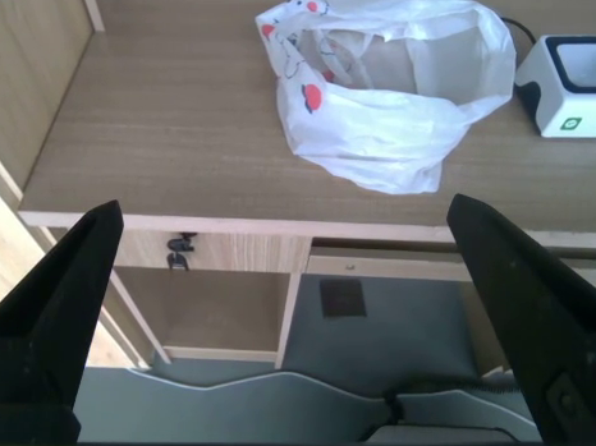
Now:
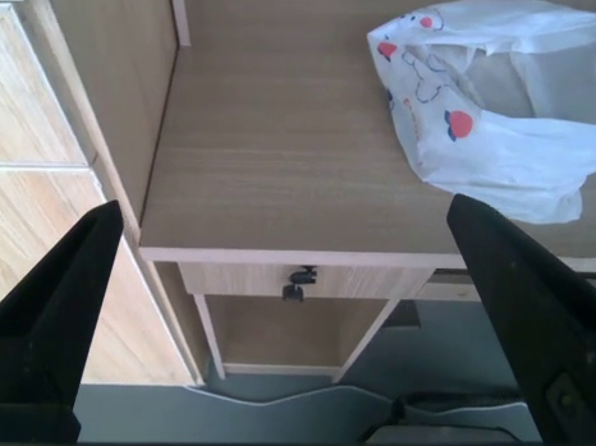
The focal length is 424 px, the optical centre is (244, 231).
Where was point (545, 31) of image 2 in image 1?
[423, 16]
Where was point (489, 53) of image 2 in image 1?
[386, 39]
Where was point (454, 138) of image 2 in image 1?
[311, 111]
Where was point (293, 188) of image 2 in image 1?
[173, 160]
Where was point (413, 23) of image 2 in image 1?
[301, 8]
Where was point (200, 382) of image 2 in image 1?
[143, 366]
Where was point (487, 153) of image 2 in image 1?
[338, 125]
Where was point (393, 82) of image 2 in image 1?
[273, 61]
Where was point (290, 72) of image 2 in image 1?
[195, 55]
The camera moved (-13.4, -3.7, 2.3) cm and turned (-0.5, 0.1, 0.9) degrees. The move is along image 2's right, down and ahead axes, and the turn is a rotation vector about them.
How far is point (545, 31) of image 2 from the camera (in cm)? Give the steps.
Match in image 1: (423, 16)
Lens distortion: small
Corrected for the turn = (423, 16) rotated by (0.5, -0.1, -0.9) degrees = (419, 9)
Parallax in x = 419 - 545 = -126 px
Pixels from centre = 419 - 244 = 175 px
Depth = (focal length * move right - pixels from centre * move ahead) / parallax = (424 * (-13.4) - 175 * 2.3) / (-126) = (-5681.6 - 402.5) / (-126) = -6084.1 / (-126) = 48.3 cm
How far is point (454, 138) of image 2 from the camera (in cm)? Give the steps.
Match in image 1: (311, 111)
Lens distortion: small
Corrected for the turn = (311, 111) rotated by (0.5, -0.1, -0.9) degrees = (308, 106)
Parallax in x = 308 - 454 = -146 px
Pixels from centre = 308 - 244 = 64 px
Depth = (focal length * move right - pixels from centre * move ahead) / parallax = (424 * (-13.4) - 64 * 2.3) / (-146) = (-5681.6 - 147.2) / (-146) = -5828.8 / (-146) = 39.9 cm
